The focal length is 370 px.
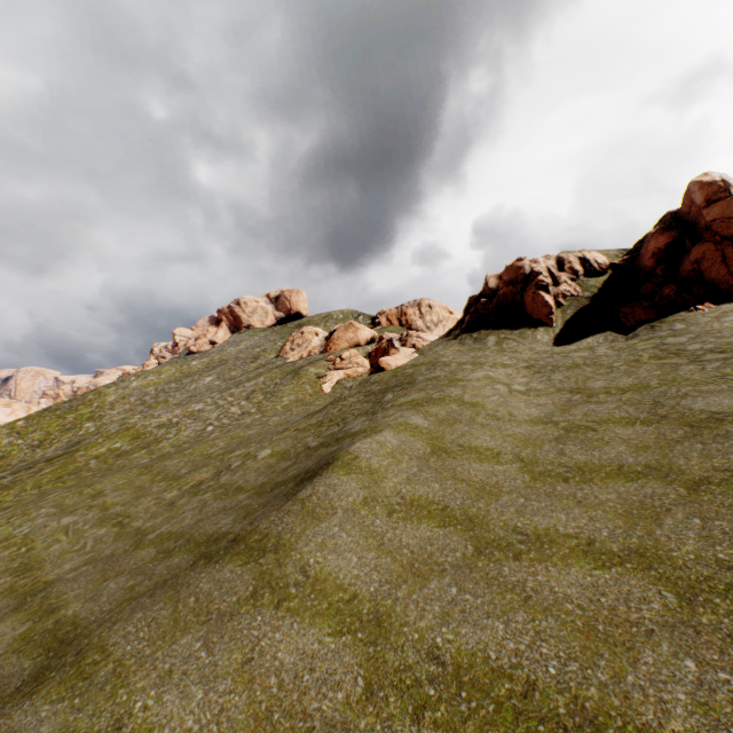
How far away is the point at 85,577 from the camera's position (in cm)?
1129

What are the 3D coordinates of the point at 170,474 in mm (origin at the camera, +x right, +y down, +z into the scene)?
(-11632, 6409, 21703)

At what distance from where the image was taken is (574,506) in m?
7.70

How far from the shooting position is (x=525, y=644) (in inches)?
191

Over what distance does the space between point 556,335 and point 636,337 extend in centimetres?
440

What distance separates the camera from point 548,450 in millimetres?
10539

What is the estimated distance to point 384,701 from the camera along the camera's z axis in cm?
456

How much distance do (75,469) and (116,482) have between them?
15043 millimetres

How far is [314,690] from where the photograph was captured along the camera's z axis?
193 inches

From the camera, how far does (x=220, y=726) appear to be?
15.2 ft

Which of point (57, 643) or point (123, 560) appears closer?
point (57, 643)

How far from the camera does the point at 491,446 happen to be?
1134 cm

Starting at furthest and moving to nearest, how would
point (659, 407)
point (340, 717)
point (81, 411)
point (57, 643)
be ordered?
point (81, 411), point (659, 407), point (57, 643), point (340, 717)

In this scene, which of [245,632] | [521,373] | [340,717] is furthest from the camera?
[521,373]

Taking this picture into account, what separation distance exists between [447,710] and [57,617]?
10.1 m

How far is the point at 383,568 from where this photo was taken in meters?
6.96

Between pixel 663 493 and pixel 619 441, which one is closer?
pixel 663 493

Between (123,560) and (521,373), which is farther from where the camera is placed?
(521,373)

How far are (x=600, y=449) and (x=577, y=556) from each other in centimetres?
459

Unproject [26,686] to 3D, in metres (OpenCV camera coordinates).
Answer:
(-6.06, 5.71, 6.54)

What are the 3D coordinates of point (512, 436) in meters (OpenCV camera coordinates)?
(4.70, 2.27, 11.80)

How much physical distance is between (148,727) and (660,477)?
32.7ft

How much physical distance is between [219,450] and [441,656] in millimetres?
22823
